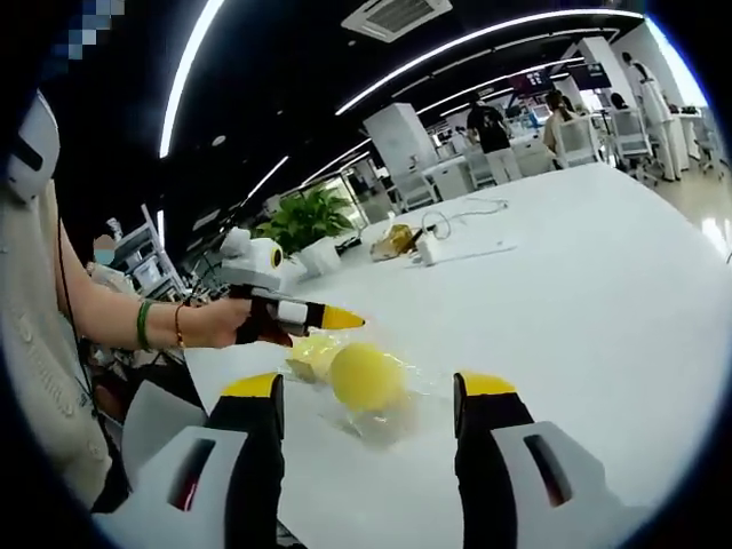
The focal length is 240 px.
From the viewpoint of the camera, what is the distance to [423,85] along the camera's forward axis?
14.035 feet

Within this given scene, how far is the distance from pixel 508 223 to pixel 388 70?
4136 mm

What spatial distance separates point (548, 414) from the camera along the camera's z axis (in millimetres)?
146

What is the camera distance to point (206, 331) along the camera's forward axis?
0.241m

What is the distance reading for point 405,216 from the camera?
46.39 inches

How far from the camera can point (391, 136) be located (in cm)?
505.1

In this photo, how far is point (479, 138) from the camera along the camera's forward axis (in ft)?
7.472

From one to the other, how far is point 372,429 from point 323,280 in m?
0.687

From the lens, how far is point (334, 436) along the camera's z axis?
0.252m

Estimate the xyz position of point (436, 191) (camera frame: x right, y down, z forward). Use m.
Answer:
(0.964, -1.102, 3.143)

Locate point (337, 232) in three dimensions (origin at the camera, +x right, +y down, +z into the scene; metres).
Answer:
(-0.108, -0.141, 0.884)

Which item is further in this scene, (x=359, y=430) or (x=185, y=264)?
(x=185, y=264)

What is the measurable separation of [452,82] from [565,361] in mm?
6559

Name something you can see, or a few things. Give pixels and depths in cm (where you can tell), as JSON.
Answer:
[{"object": "table", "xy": [596, 276]}, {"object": "potted plant", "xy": [312, 223], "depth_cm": 85.8}, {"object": "round yellow block", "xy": [367, 375]}]

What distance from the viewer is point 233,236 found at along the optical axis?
0.264 meters

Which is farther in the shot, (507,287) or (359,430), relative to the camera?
(507,287)

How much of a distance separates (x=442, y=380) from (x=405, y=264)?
406mm

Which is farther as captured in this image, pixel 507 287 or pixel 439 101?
pixel 439 101
